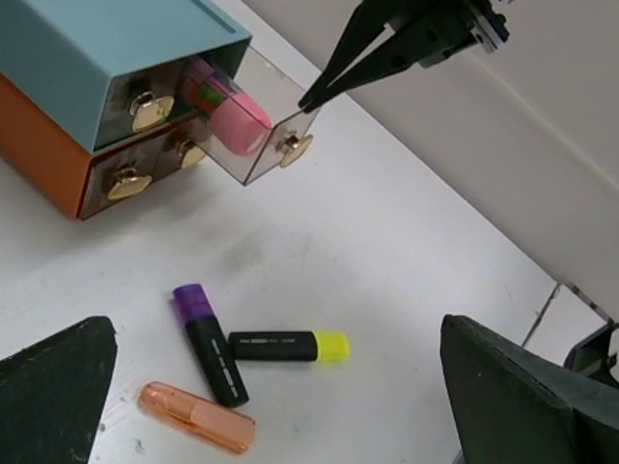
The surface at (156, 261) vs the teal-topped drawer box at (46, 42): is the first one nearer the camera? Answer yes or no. no
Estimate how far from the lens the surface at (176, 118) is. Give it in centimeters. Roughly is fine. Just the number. 47
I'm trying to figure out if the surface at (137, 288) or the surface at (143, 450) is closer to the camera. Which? surface at (143, 450)
